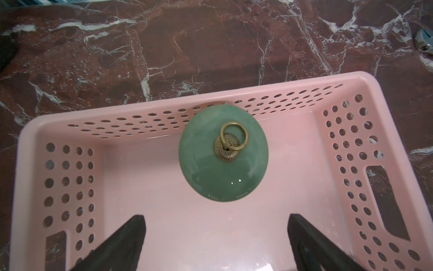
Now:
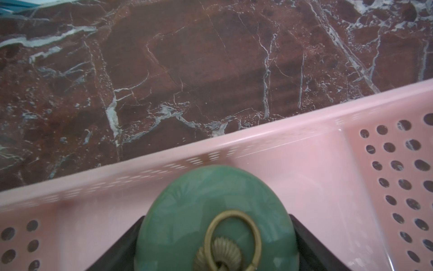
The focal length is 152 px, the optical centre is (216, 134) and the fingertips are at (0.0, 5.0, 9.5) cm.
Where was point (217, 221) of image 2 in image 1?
[226, 124]
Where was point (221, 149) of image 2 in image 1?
[228, 99]
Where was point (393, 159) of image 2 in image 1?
[340, 128]
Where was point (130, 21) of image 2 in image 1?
[162, 19]
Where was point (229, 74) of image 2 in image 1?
[234, 65]
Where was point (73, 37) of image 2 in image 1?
[118, 26]
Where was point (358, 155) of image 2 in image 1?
[322, 130]
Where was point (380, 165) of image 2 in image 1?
[333, 134]
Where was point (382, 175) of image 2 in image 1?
[334, 141]
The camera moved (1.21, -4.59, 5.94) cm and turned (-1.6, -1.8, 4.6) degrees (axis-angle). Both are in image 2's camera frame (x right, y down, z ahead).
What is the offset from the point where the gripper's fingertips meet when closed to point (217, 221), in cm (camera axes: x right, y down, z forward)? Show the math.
In image 1: (226, 124)
Lens distortion: small
With the camera's turn undone = (226, 124) rotated by (1.6, 1.8, -4.6) degrees = (230, 119)
Disparity in y = 119 − 221 = -102 px
Pixels from centre = 119 − 134 = -15 px
Depth = (focal length × move down − pixels from centre × move ahead) ÷ disparity = (152 × (-4.59) − (-15) × 5.94) ÷ (-102) = (-697.68 − (-89.1)) ÷ (-102) = -608.58 ÷ (-102) = 6.0 cm
Right of the camera ≈ 0.0 cm
Down from the camera ≈ 3.2 cm
From the fingertips = (right, down, depth) − fingertips = (0.0, 3.2, 6.0) − (0.0, 5.0, 9.5) = (0.0, -1.8, -3.5) cm
Would closing now pinch that exact spot? no
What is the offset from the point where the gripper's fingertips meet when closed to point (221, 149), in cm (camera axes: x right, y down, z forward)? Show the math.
In image 1: (228, 99)
Lens distortion: small, but non-square pixels can throw off triangulation
Estimated depth ≈ 8.7 cm
Right of the camera = (x − centre x) × depth ÷ focal length = (221 − 216) × 8.7 ÷ 152 = 0.3 cm
Down from the camera = (y − centre y) × depth ÷ focal length = (149 − 134) × 8.7 ÷ 152 = 0.9 cm
From the fingertips = (right, down, depth) − fingertips = (0.3, 0.9, 8.7) − (0.0, 5.0, 9.5) = (0.3, -4.1, -0.8) cm
Would closing now pinch that exact spot? no
